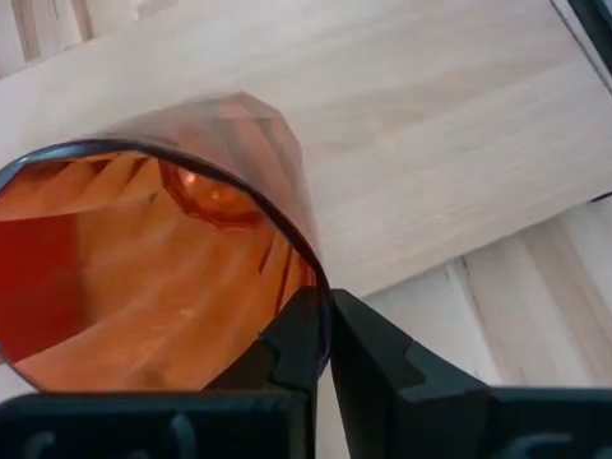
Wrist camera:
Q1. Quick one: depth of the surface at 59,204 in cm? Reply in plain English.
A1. The depth is 11.3 cm.

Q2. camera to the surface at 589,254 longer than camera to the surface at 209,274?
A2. Yes

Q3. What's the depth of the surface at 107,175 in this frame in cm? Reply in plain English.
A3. That's 11.8 cm.

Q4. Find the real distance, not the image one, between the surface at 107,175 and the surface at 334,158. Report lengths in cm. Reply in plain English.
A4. About 12.3 cm.

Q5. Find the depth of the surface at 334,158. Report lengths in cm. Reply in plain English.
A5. Looks like 21.5 cm.

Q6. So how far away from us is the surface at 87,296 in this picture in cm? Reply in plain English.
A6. 12.2 cm from the camera.

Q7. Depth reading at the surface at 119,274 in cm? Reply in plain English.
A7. Approximately 12.4 cm.

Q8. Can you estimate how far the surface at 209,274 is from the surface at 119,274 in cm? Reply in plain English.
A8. 2.8 cm or so.

